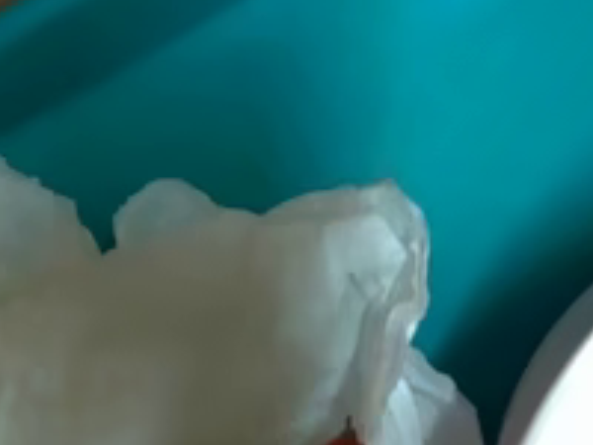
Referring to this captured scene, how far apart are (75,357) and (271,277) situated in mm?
30

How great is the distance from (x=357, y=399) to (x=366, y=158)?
51mm

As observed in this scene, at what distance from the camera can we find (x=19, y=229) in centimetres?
14.6

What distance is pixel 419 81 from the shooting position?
16.3 cm

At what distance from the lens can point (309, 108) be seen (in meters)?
0.163

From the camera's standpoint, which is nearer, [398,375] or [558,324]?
[398,375]

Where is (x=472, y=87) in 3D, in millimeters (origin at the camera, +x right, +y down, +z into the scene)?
(29, -22, 163)

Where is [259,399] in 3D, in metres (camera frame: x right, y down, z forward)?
(-0.005, 0.024, 0.127)

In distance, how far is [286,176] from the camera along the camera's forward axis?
16.4 cm

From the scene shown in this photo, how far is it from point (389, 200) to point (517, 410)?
0.050 meters

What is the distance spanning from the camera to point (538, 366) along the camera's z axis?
0.160 metres

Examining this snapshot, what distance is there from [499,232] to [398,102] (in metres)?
0.028

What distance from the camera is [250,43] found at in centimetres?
16.1

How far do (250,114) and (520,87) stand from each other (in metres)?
0.044

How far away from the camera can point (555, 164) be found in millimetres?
164

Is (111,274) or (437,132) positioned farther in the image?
(437,132)

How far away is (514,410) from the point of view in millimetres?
160

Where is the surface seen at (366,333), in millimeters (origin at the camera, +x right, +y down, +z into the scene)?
(9, 14, 124)

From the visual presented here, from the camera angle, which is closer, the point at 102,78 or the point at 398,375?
the point at 398,375

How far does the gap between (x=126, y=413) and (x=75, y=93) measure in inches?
2.29

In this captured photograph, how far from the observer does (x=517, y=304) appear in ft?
0.544
